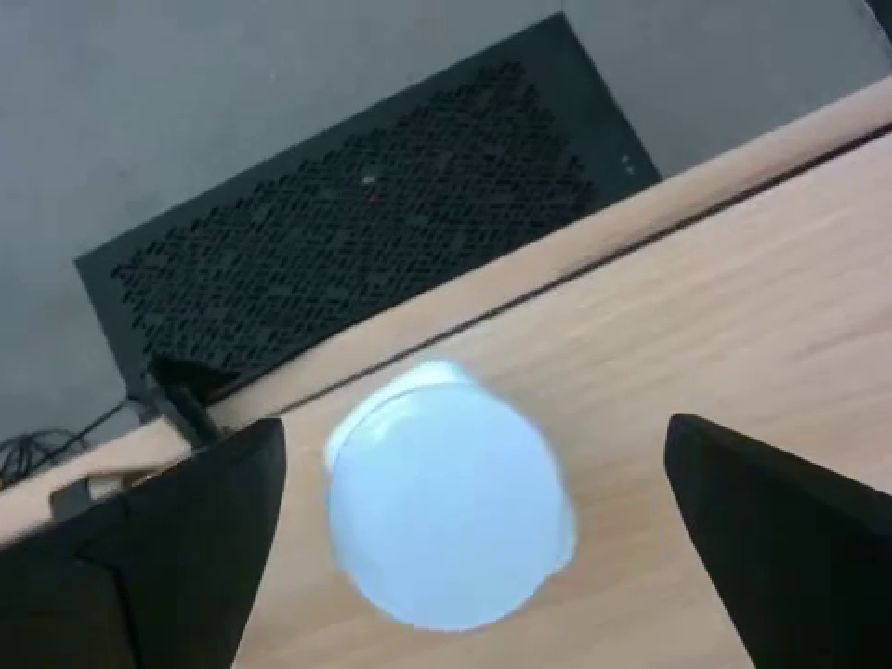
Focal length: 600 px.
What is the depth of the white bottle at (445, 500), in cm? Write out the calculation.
Physical size ≈ 4.4 cm
Opposite edges: (346, 572), (539, 434)
Size in the image = √((539 − 346)² + (572 − 434)²) = 237 px
Distance = focal length × physical size / size in the image = 600 × 4.4 / 237 = 11.1 cm
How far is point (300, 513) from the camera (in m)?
0.183
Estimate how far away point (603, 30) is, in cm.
108.9
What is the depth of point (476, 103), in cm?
65.9
